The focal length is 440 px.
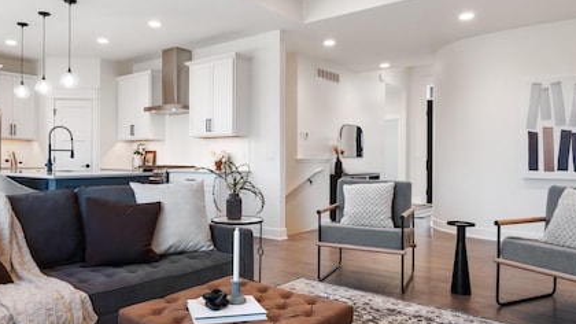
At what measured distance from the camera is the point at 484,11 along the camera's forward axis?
5.13 m

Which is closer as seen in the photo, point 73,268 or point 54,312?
point 54,312

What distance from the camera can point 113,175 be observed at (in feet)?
15.6

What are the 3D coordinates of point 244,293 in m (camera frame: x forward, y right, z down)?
(2.06, -0.21, 0.62)

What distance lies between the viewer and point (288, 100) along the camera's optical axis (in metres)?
6.68

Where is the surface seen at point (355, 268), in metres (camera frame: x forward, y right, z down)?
(4.33, 0.64, 1.03)

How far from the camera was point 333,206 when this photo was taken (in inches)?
166

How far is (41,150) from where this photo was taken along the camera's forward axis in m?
7.23

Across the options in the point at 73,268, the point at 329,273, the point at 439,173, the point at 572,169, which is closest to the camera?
the point at 73,268

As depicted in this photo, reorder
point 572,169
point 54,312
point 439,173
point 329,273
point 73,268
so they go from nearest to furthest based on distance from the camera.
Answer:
point 54,312, point 73,268, point 329,273, point 572,169, point 439,173

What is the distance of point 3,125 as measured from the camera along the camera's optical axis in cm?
672

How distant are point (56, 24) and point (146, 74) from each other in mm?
1902

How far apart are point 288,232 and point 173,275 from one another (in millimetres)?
4015

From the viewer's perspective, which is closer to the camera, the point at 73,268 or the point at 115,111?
the point at 73,268

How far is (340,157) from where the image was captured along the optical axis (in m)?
7.76

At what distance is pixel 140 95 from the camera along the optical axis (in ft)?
23.5

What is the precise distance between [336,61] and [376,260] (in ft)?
12.9

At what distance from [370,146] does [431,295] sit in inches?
212

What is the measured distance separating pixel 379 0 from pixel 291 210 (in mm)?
3136

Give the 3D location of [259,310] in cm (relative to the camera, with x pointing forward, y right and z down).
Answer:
(177, -12, 60)

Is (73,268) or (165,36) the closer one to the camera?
(73,268)

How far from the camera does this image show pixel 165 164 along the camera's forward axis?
23.7 ft

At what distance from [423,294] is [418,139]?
713cm
